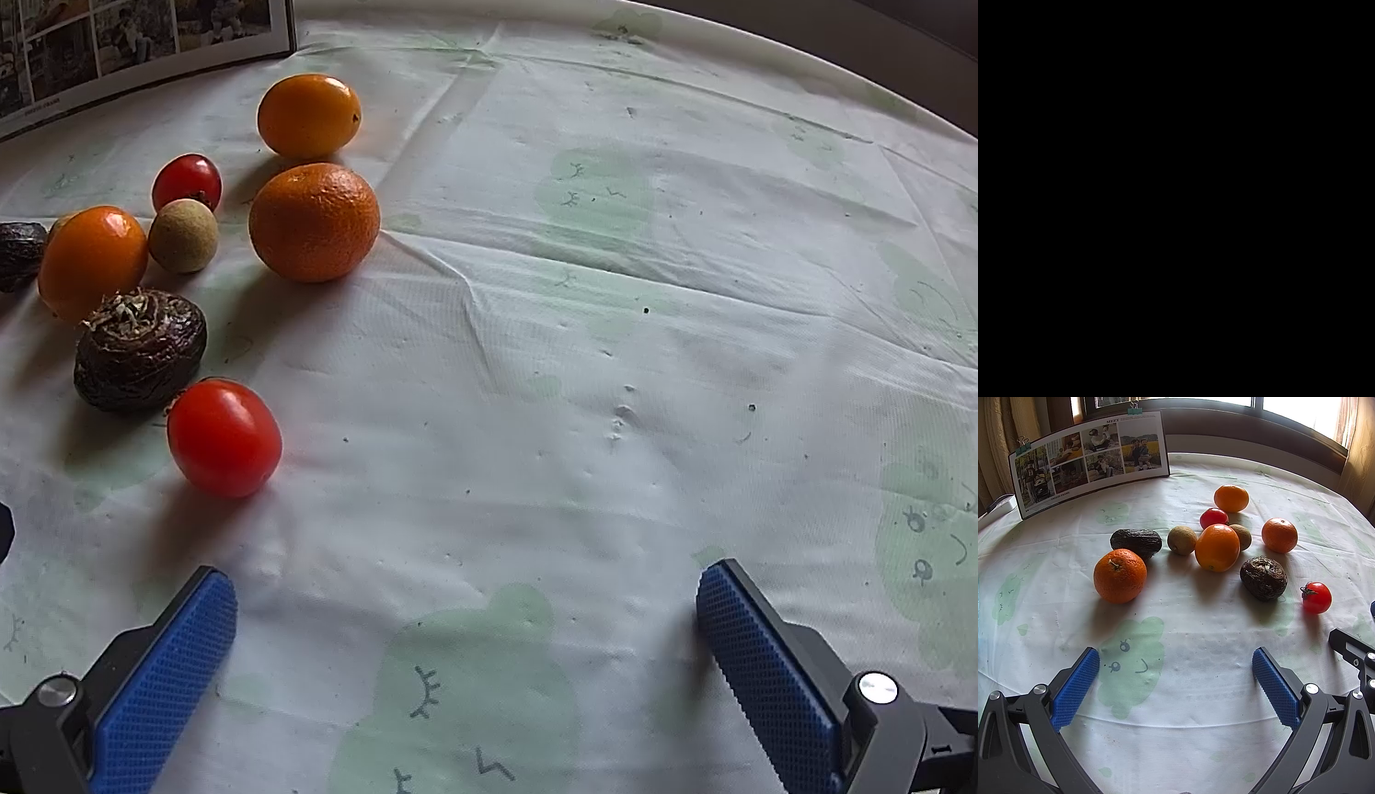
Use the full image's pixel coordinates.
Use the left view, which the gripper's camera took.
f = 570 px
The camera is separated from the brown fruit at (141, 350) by 5.1 inches.
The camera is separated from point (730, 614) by 3.7 inches.
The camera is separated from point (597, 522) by 4.8 inches.
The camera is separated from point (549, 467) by 5.2 inches.
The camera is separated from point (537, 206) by 7.7 inches.
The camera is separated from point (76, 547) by 4.4 inches.
